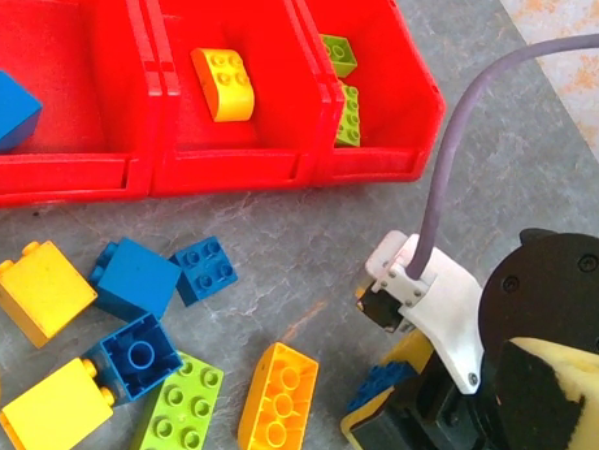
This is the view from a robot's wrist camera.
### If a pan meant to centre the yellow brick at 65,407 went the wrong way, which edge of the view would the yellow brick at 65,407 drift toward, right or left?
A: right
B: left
B

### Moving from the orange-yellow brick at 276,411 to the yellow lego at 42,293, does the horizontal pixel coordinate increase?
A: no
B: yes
A

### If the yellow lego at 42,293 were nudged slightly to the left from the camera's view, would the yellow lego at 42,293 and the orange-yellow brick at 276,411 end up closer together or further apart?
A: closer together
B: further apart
B

